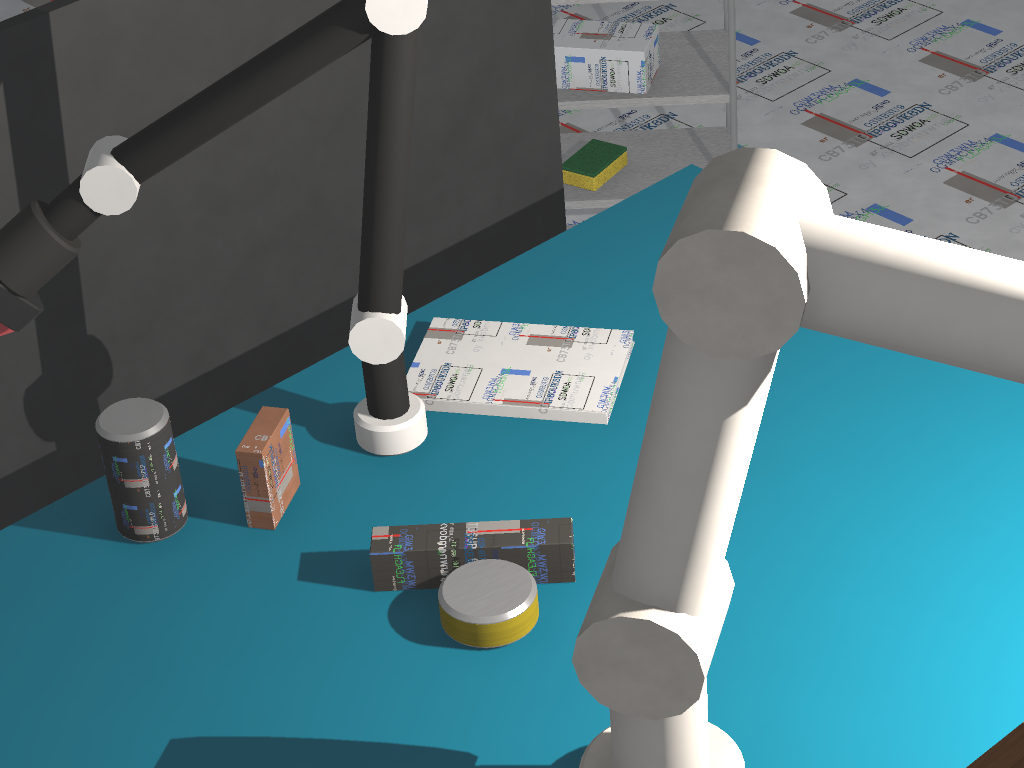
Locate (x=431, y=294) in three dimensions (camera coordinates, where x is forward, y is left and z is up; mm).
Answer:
(2747, 97, 108)

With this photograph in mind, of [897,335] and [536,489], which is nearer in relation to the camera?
[897,335]

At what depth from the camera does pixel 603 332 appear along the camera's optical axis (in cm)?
230.4

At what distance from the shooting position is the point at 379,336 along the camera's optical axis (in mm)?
2104

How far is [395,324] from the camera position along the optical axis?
209.7 centimetres

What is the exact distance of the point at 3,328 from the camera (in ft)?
7.089

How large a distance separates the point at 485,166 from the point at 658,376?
47.96 inches

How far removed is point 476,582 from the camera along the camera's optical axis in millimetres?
1959

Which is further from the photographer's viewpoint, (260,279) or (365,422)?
(260,279)

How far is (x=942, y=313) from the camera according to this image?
1417 millimetres

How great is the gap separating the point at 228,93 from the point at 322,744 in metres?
0.576

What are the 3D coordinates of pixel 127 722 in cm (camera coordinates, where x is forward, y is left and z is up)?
(189.6, 31.9, -28.1)

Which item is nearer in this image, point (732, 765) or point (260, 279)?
point (732, 765)

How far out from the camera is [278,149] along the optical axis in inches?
98.19

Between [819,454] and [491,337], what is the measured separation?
0.373 meters

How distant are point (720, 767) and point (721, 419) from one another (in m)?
0.364

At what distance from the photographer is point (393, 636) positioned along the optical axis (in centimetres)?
196.2

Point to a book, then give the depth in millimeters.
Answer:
(520, 369), 2260 millimeters
